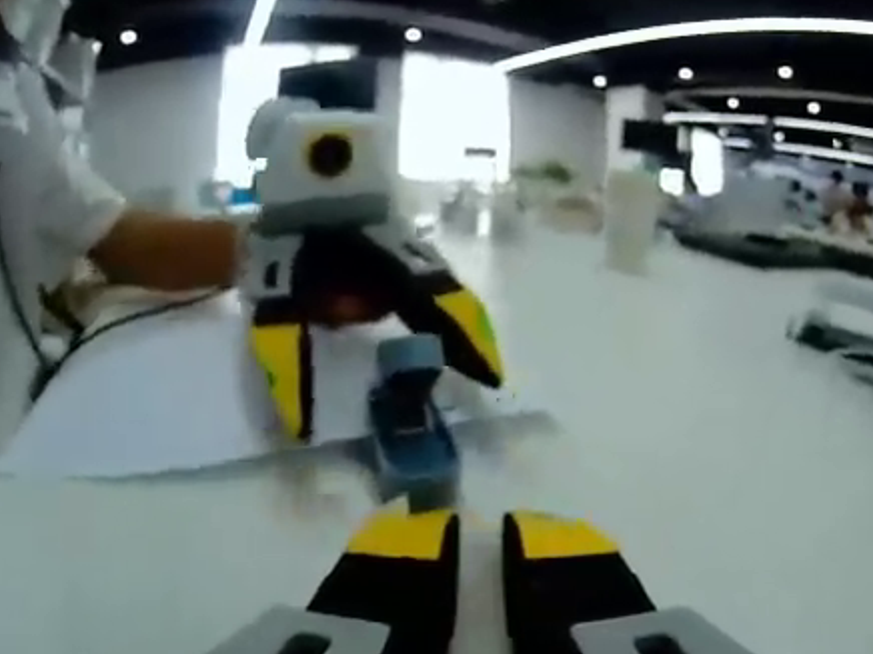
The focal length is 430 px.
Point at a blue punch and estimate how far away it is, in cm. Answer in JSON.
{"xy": [415, 453], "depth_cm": 13.7}
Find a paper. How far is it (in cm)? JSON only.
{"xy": [165, 395], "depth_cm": 19.9}
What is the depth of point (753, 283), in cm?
50.6
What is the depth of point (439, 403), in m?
0.211
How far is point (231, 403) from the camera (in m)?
0.199
